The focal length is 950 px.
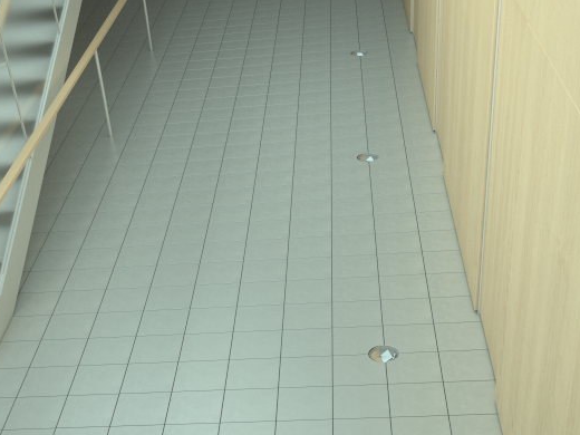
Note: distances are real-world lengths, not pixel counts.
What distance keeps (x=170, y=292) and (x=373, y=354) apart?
1639 millimetres

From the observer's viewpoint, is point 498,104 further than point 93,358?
No

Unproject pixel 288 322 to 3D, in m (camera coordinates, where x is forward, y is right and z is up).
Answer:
(6.23, -0.01, -0.68)

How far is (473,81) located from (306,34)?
6040 mm

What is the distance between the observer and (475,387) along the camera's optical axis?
5.45 m

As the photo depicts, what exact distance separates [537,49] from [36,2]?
4.85 metres

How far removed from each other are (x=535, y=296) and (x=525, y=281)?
0.79ft

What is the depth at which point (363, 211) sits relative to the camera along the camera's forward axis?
7.65 m

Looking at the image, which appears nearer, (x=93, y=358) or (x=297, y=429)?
(x=297, y=429)

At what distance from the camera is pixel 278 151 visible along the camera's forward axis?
29.1 feet

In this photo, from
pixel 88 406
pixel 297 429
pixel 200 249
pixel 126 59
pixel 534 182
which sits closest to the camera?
pixel 534 182

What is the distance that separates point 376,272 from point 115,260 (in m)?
1.97

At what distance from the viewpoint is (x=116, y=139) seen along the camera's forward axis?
9.44 m

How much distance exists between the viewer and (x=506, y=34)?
5.18 metres

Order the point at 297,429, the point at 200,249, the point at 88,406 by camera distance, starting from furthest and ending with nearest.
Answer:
the point at 200,249 > the point at 88,406 > the point at 297,429

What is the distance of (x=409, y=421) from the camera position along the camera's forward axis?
5206 mm

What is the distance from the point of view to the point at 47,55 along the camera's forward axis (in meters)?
8.08

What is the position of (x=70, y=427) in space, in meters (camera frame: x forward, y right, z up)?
(5.35, -1.27, -1.20)

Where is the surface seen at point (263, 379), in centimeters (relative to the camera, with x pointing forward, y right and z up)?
(566, -16, -96)

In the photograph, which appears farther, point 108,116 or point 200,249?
point 108,116

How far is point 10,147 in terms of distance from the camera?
6.95 m

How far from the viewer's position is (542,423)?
399 cm

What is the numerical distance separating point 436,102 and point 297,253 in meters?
2.48
